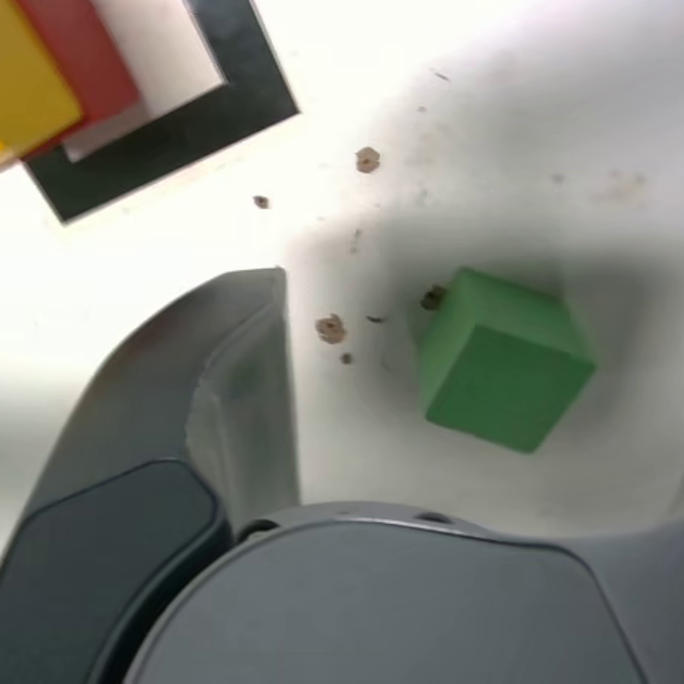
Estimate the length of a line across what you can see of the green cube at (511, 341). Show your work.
Actual span ≈ 5.6 cm
Edge pixels: (479, 439), (530, 288)
Span in pixels = √((530 - 479)² + (439 - 288)²) = 159 px
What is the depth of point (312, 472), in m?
0.26
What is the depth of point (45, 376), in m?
0.25
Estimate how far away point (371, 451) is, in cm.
25.2
